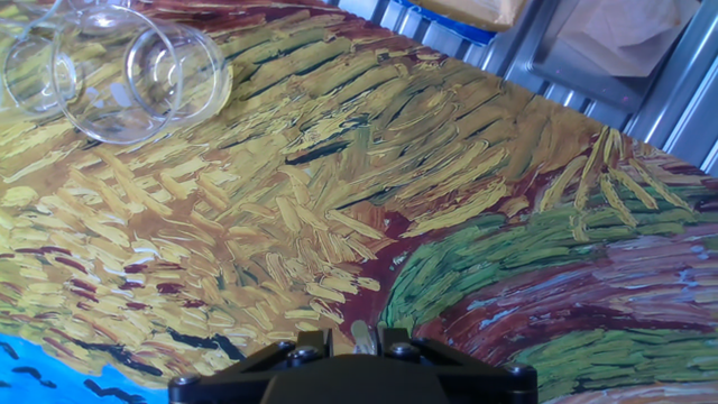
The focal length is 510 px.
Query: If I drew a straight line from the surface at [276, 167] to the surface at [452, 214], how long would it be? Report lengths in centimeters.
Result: ~17.1 centimeters
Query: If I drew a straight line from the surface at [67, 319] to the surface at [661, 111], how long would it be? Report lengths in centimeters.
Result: ~60.4 centimeters
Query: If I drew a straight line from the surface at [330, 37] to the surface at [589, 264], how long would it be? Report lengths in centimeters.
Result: ~31.6 centimeters
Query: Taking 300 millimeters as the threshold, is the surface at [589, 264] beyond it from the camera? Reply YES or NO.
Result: YES
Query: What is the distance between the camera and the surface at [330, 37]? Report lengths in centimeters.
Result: ~44.1 centimeters
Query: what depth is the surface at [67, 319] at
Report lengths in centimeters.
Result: ~52.5 centimeters
